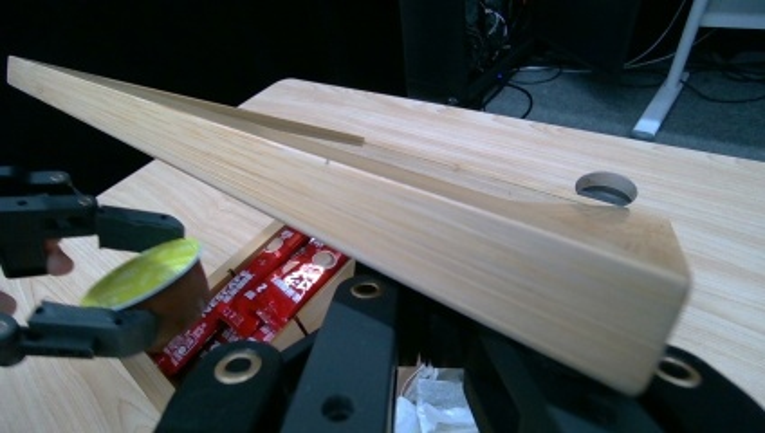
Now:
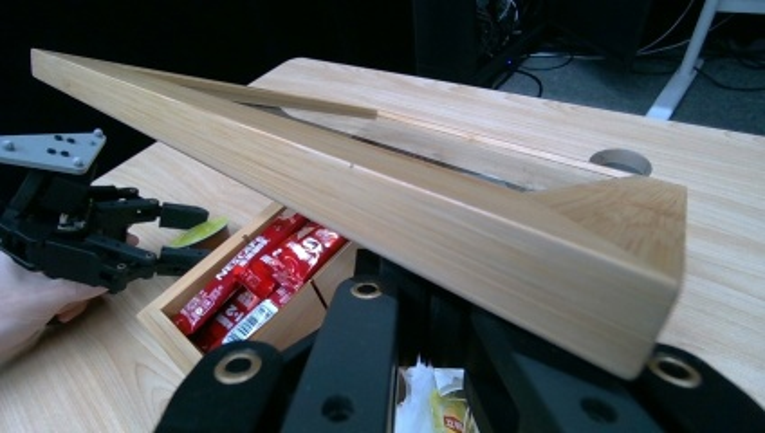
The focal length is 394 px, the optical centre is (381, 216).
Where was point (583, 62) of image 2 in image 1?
[572, 75]
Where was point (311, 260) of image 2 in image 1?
[295, 296]
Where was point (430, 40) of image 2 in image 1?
[421, 56]
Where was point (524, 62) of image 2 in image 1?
[514, 76]
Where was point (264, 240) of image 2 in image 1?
[248, 275]
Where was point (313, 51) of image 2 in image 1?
[303, 72]
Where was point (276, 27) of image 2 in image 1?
[268, 46]
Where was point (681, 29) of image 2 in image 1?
[666, 43]
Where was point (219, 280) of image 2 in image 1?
[202, 317]
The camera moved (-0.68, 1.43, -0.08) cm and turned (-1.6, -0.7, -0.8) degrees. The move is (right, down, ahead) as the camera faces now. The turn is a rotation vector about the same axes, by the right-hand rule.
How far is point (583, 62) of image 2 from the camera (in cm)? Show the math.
Same point in image 1: (572, 75)
Lens distortion: small
Corrected for the turn = (572, 75) rotated by (1.6, 0.7, 0.8) degrees = (582, 64)
Parallax in y = 64 - 62 = 2 px, too small to triangulate
Depth ≈ 172.9 cm
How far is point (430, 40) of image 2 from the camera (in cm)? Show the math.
Same point in image 1: (421, 56)
Lens distortion: small
Corrected for the turn = (421, 56) rotated by (1.6, 0.7, 0.8) degrees = (429, 43)
Parallax in y = 43 - 40 = 3 px, too small to triangulate
Depth ≈ 146.2 cm
